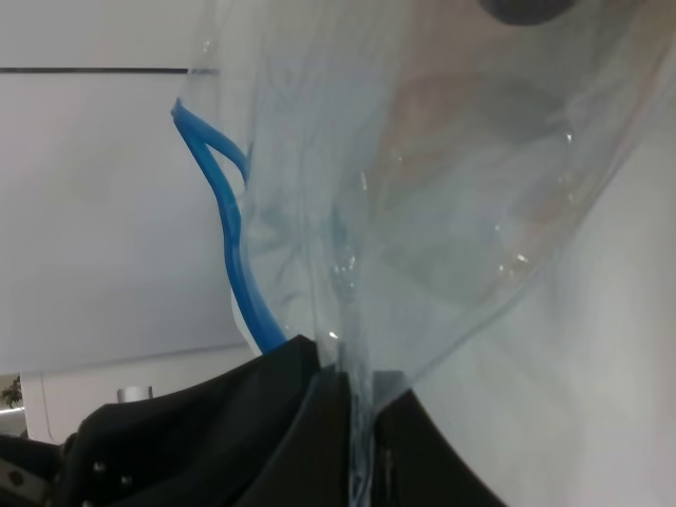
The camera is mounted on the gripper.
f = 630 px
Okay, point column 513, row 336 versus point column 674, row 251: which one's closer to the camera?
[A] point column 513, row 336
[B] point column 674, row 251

[B] point column 674, row 251

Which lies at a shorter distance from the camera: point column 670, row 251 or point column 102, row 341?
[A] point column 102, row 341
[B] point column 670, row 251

[B] point column 670, row 251

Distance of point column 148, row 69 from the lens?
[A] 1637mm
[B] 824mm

[B] 824mm

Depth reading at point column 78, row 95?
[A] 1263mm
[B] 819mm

[B] 819mm

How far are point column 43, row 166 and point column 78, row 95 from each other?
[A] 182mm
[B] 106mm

[B] 106mm

